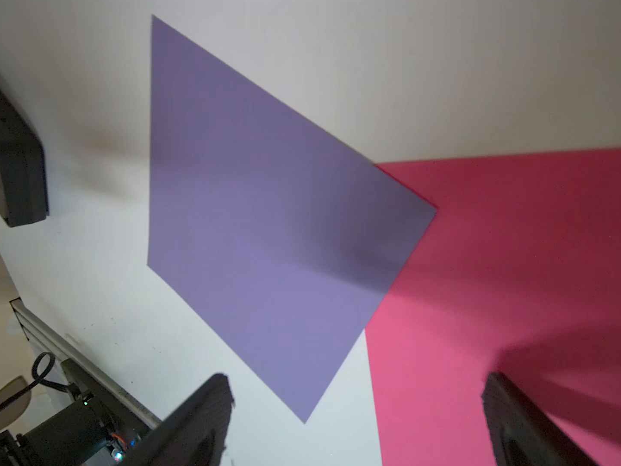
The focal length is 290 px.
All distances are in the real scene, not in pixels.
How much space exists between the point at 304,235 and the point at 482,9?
0.09 m

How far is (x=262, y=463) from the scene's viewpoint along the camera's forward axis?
224 mm

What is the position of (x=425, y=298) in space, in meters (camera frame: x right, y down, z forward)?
(0.043, 0.023, 0.103)

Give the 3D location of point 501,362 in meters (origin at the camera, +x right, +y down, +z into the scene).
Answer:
(0.067, 0.042, 0.092)

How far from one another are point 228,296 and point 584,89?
17.6 cm

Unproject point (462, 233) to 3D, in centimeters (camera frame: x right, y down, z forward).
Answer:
(5.0, 0.0, 8.8)

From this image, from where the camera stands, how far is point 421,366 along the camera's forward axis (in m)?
0.11

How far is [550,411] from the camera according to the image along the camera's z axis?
8.7 centimetres

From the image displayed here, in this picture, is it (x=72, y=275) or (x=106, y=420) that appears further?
(x=106, y=420)

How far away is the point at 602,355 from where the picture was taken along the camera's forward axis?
74 mm

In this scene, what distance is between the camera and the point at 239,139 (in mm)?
131

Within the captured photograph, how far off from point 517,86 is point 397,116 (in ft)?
0.11

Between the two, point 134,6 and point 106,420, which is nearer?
point 134,6

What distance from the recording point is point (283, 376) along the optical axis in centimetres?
17.2

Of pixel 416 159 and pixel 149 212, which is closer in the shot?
pixel 416 159

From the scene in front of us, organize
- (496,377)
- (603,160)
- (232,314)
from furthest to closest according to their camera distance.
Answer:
(232,314)
(496,377)
(603,160)

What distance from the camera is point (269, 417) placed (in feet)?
0.64

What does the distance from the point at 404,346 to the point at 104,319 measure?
1.097 ft

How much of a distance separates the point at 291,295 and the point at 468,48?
116mm

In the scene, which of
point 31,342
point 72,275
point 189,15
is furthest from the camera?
point 31,342

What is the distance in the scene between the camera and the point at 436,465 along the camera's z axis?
0.405 ft

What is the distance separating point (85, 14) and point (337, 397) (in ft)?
0.75

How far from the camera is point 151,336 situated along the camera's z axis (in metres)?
0.27
